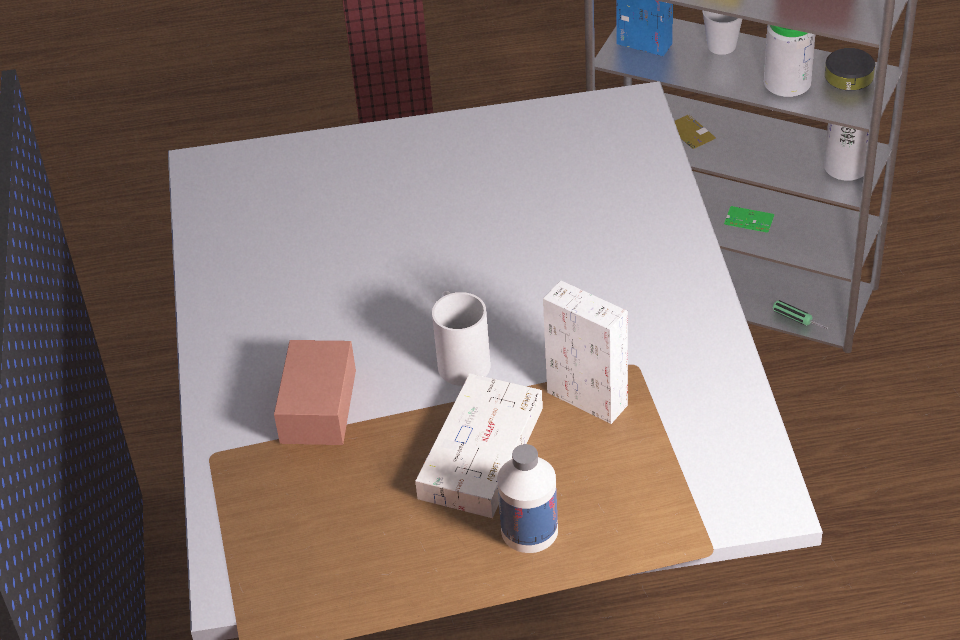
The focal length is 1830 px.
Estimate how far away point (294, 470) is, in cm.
231.7
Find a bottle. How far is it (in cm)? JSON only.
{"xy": [527, 501], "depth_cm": 213.5}
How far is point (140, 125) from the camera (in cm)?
409.8
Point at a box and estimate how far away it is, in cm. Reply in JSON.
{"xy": [478, 444], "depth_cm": 228.2}
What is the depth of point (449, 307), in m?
2.390
